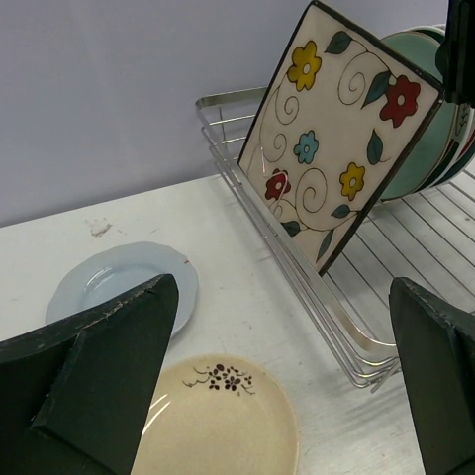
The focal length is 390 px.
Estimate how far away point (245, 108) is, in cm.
52.7
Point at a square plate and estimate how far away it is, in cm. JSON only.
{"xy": [347, 108], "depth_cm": 35.8}
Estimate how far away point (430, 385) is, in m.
0.10
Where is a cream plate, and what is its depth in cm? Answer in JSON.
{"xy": [222, 418], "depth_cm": 32.9}
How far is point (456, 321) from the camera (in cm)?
9.6
